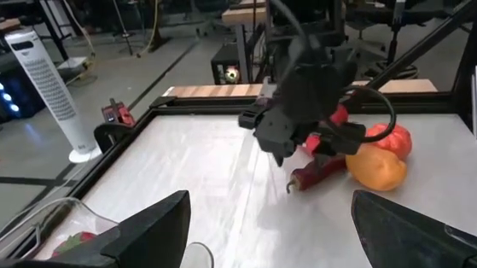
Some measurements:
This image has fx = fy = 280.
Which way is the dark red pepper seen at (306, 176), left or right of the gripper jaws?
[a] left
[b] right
b
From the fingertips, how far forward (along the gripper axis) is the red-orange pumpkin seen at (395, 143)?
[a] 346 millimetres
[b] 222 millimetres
a
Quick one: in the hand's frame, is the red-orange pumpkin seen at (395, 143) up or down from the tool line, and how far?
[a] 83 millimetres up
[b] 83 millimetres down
b
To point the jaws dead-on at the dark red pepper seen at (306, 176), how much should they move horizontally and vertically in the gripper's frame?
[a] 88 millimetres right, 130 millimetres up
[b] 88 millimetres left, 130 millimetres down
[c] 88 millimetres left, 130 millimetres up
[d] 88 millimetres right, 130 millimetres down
d
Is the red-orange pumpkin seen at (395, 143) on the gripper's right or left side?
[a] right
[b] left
a
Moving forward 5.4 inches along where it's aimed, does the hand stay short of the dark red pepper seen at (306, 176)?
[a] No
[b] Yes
b
